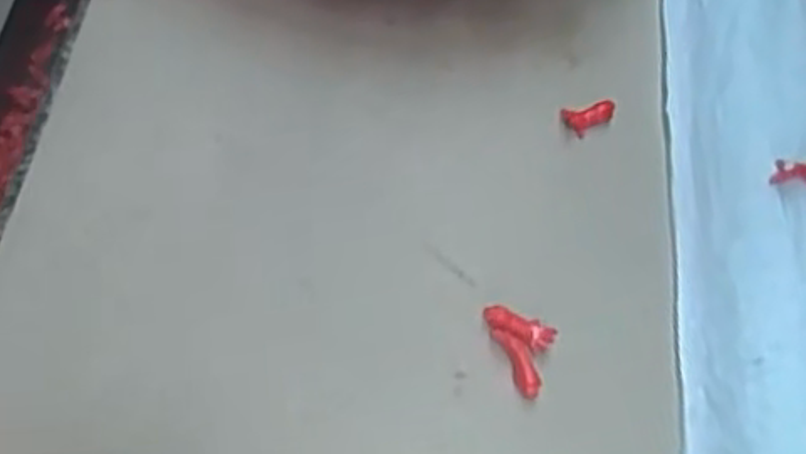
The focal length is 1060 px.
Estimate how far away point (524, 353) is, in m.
0.337
